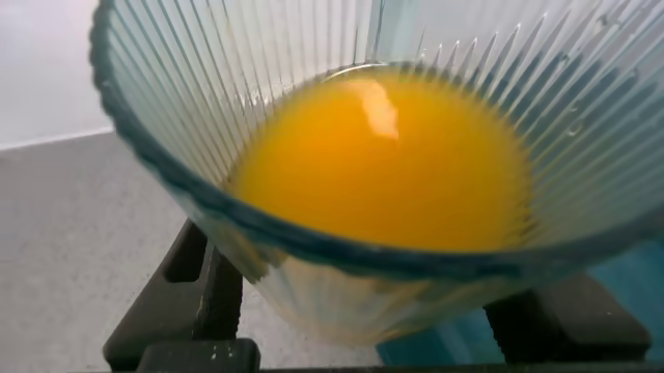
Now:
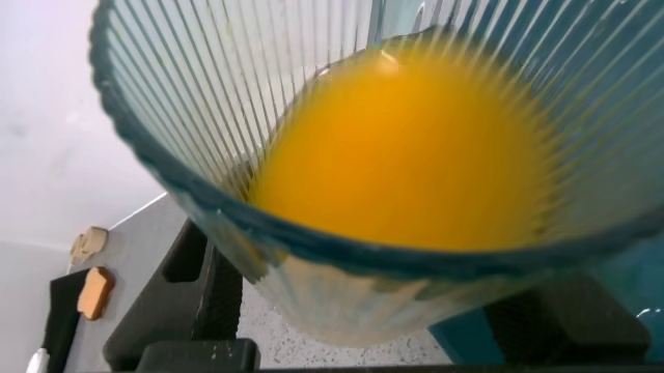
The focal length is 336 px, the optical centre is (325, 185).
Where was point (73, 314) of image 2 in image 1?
out of view
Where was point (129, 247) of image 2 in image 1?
[17, 178]
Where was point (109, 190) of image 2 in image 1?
[16, 106]
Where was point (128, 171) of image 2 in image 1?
[51, 94]
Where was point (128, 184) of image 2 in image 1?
[44, 108]
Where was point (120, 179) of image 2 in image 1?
[37, 100]
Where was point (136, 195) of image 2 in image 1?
[50, 123]
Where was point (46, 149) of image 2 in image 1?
out of view
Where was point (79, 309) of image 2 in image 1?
out of view
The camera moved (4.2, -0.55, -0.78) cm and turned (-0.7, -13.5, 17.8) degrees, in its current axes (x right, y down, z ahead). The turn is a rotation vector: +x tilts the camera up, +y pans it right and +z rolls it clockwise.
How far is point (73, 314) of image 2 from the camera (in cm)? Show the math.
Same point in image 1: out of view, so can't triangulate
Depth by eye ~ 73.7 cm
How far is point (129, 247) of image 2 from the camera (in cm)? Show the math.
Same point in image 1: (17, 178)
Lens distortion: small
Corrected for the turn = (17, 178) rotated by (0.7, 13.5, -17.8) degrees = (147, 244)
Parallax in x = 147 - 129 = 18 px
Pixels from centre = 147 - 325 = -178 px
Depth = (focal length * move right - pixels from centre * move ahead) / parallax = (336 * 4.2 - (-178) * (-0.78)) / 18 = (1411.2 - 138.84) / 18 = 1272.36 / 18 = 70.7 cm
